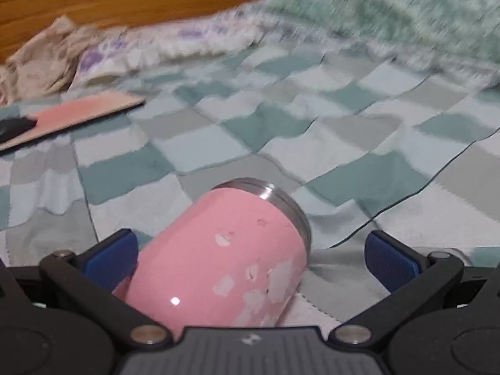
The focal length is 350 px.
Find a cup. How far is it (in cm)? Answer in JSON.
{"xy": [222, 256], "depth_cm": 16.1}
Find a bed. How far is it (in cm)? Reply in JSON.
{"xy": [345, 111], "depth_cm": 52.2}
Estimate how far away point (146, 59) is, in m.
0.851
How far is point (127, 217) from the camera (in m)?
0.299
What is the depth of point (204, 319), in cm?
12.3
